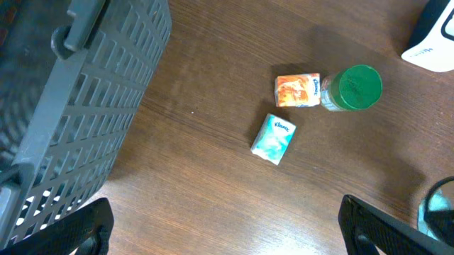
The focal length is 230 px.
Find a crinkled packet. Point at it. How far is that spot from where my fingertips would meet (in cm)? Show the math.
Where the fingertips would meet: at (225, 209), depth ≈ 9.5 cm
Crinkled packet: at (274, 135), depth ≈ 39.0 cm
Forward = object depth − fingertip depth = 39.0 − 9.5 = 29.5 cm
Right of the fingertips ≈ 8.0 cm
Down from the fingertips ≈ -2.1 cm
Total distance = √(forward² + right² + down²) = √(29.5² + 8.0² + (-2.1)²) = 30.6 cm
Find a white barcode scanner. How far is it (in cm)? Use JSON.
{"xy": [429, 52], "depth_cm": 37.9}
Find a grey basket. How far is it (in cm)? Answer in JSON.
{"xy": [64, 155], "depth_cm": 20.9}
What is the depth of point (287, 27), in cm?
41.7
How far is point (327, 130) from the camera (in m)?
0.424
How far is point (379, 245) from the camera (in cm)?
7.0
